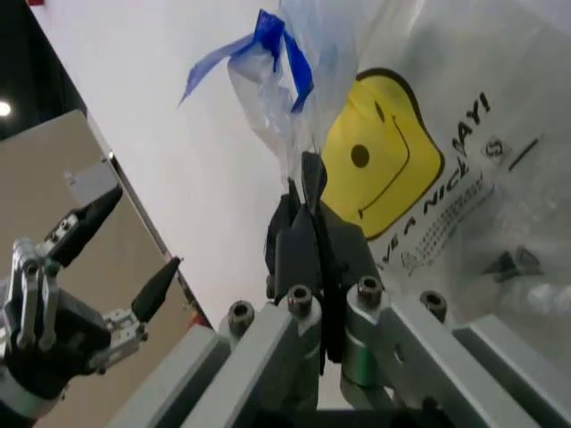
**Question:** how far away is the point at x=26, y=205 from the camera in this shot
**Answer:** I'd say 180.7cm.

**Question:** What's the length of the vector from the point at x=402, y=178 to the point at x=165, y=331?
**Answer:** Around 208.5cm, point to point.

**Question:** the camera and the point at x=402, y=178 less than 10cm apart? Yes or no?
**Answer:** no

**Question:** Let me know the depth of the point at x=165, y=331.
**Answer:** It's 206.4cm away.

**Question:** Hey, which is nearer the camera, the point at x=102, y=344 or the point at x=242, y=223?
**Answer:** It looks like the point at x=102, y=344 is nearer.

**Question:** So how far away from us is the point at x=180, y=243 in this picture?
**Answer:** I'd estimate 88.9cm.

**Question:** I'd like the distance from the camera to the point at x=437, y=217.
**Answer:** Maybe 34.4cm.

